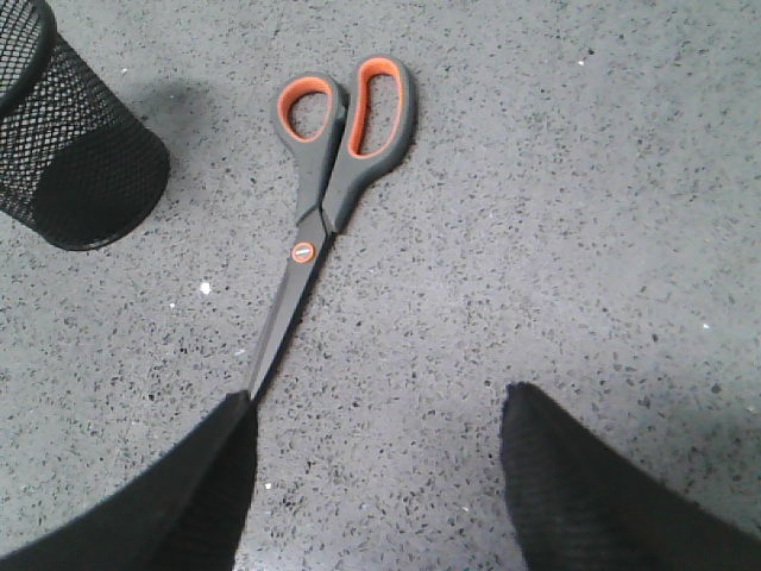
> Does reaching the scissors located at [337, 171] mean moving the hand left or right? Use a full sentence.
Measured against the claw, the scissors located at [337, 171] lies left.
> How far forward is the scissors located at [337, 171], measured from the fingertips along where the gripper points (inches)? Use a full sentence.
To be level with the scissors located at [337, 171], the gripper must still advance 7.3 inches.
